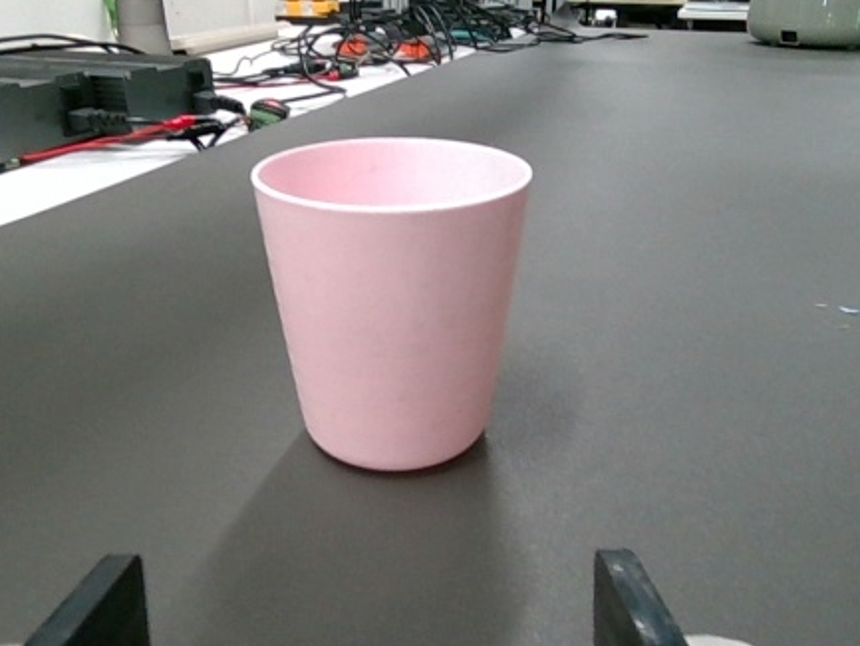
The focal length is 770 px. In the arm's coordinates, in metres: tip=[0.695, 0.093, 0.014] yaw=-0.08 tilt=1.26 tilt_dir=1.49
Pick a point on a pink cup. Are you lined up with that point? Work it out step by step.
Pink cup: at (392, 235)
Where the gripper would land if lowered straight down: (377, 634)
Gap right in the picture ~ 0.004 m
Gap up in the picture ~ 0.046 m
Picture right, in the arm's axes = (cos(yaw), sin(yaw)) = (cos(-0.08), sin(-0.08)) = (0.997, -0.080)
Picture up, in the arm's axes = (-sin(yaw), cos(yaw)) = (0.080, 0.997)
Move = gap right * picture right + gap up * picture up = 0.004 * (0.997, -0.080) + 0.046 * (0.080, 0.997) = (0.008, 0.046) m
New position = tip + move = (0.695, 0.093) + (0.008, 0.046) = (0.703, 0.139) m
Length of the move = sqrt(0.008**2 + 0.046**2) = 0.047 m
Lined up (within 0.02 m)? 0.047 >= 0.02, so no
